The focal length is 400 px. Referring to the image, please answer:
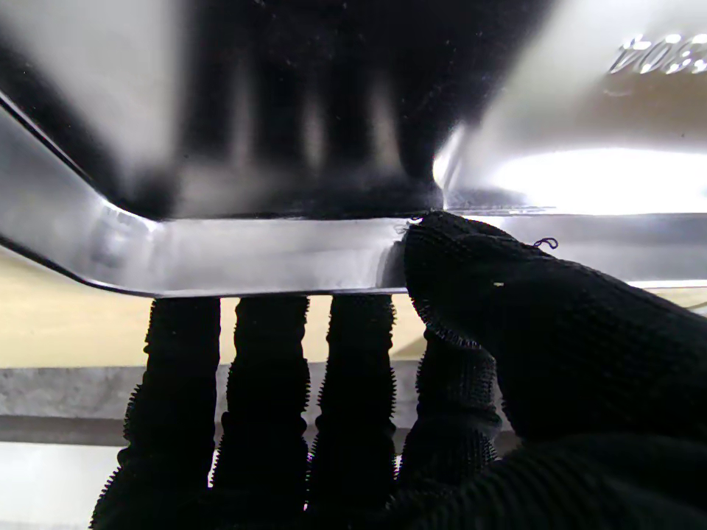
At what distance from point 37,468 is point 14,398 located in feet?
0.242

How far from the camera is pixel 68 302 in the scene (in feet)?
0.596

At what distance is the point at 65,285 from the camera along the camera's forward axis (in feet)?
0.519

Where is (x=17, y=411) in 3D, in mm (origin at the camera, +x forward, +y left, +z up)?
(375, 319, -139)

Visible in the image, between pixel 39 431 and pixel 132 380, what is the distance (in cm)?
8.9

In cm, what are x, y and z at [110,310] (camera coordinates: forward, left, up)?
(19.5, 11.9, -2.2)

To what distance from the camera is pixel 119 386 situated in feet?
1.275

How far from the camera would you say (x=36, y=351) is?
304 millimetres

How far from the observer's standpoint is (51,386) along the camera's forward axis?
1.252 ft

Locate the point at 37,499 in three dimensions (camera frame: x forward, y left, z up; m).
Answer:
(0.340, 0.272, -0.203)

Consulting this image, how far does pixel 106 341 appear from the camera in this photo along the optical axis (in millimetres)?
275

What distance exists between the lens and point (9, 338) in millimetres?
254

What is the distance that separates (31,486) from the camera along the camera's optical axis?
34.5 cm

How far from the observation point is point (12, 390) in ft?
1.247
